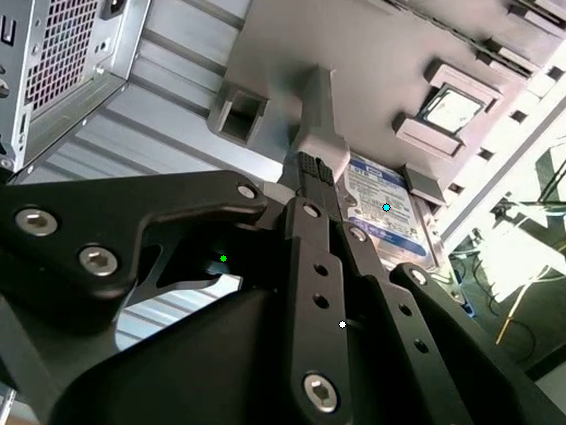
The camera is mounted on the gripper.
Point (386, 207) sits 0.32 meters from the camera.
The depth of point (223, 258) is 0.12 meters.
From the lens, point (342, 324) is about 0.08 meters away.
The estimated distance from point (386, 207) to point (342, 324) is 0.24 meters.
